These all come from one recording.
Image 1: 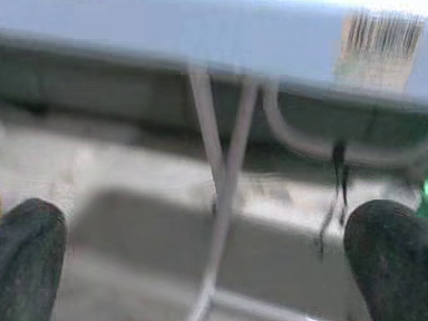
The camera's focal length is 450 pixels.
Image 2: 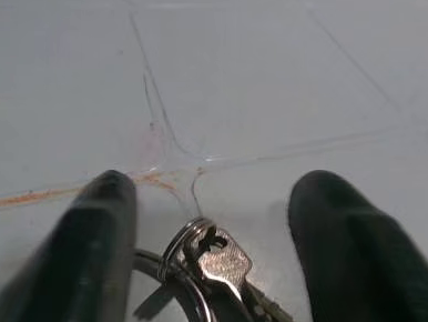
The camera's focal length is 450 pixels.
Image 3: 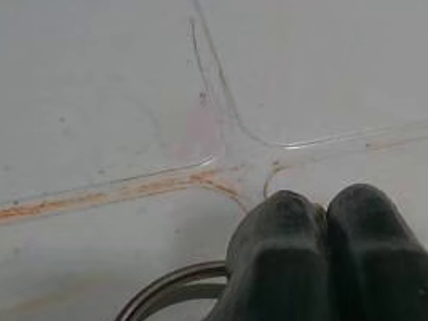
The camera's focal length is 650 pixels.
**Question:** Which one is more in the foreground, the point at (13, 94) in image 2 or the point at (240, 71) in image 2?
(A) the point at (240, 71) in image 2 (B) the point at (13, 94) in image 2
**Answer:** (B) the point at (13, 94) in image 2

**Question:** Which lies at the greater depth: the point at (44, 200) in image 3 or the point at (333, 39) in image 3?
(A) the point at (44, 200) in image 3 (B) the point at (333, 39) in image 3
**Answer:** (B) the point at (333, 39) in image 3

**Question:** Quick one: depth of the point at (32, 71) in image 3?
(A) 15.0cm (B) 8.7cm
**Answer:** (A) 15.0cm

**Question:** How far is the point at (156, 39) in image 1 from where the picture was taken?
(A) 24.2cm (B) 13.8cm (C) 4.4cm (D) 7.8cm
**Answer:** (A) 24.2cm

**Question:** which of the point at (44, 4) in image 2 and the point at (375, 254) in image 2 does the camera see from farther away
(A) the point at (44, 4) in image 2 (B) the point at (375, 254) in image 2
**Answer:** (A) the point at (44, 4) in image 2

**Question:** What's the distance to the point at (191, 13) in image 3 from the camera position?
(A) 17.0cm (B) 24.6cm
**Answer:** (A) 17.0cm

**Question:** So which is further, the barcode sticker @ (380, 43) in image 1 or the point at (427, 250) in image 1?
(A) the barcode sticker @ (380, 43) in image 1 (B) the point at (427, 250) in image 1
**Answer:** (A) the barcode sticker @ (380, 43) in image 1

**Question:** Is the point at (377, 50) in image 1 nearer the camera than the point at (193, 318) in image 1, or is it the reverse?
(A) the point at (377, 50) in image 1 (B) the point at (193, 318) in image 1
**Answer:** (A) the point at (377, 50) in image 1

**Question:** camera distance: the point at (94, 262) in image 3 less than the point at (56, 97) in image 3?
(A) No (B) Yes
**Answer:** (B) Yes

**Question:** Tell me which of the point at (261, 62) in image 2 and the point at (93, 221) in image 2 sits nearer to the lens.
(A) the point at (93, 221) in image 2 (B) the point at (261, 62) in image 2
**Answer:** (A) the point at (93, 221) in image 2

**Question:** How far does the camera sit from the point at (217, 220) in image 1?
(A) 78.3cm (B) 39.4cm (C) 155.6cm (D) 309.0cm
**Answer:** (A) 78.3cm

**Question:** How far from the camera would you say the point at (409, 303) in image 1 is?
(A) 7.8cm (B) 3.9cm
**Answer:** (A) 7.8cm

